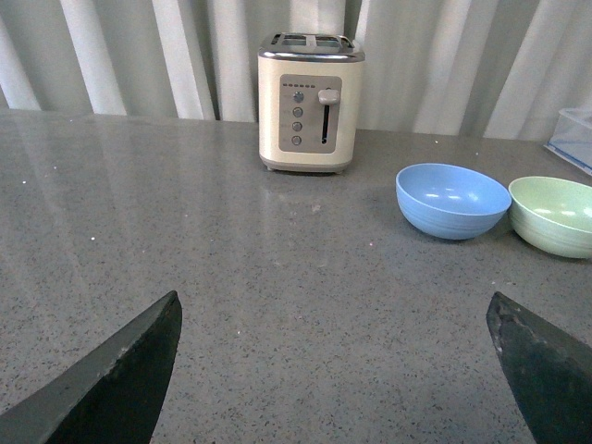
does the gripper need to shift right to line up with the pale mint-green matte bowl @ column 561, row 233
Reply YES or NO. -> YES
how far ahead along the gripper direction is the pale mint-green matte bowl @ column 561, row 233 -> 26.1 centimeters
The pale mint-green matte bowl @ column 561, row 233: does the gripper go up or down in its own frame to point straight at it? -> down
